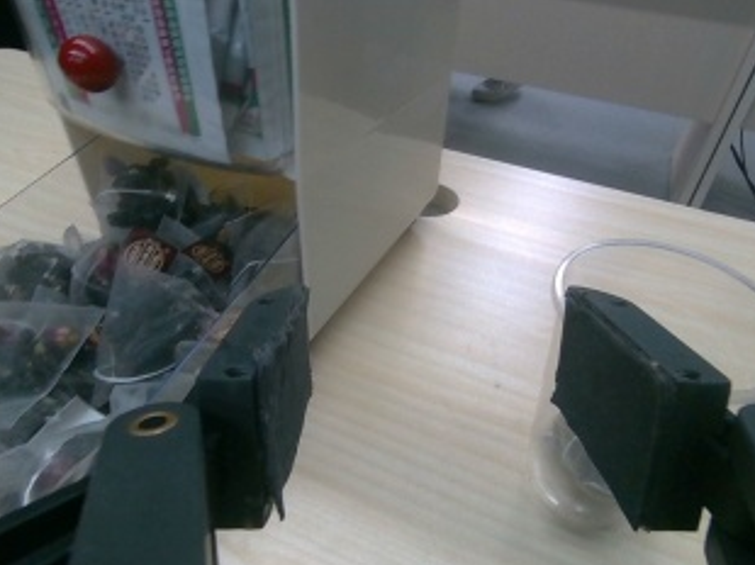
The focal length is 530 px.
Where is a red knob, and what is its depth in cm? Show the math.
Position in the image: (88, 59)
Endpoints: (71, 80), (105, 46)
Apparent size = √((105 − 71)² + (80 − 46)²) = 48 px
Actual size ≈ 1.6 cm
Distance from the camera = focal length × actual size ÷ apparent size = 530 × 1.6 ÷ 48 = 17.7 cm
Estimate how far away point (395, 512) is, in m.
0.20
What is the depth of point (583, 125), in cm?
204.3
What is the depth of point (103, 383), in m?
0.20
